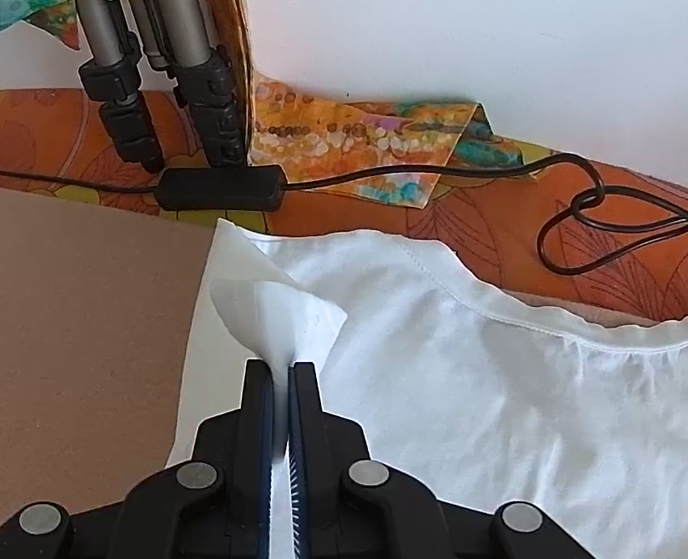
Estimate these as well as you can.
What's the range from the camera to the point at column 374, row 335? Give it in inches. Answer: Estimated at 7.8 in.
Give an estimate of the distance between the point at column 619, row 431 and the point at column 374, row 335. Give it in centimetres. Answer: Around 11.2 cm.
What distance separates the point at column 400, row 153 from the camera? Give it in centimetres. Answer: 24.1 cm or so.
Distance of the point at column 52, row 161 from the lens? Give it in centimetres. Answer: About 27.9 cm from the camera.
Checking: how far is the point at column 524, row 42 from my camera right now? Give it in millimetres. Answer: Depth: 205 mm.
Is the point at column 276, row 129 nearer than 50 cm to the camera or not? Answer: yes
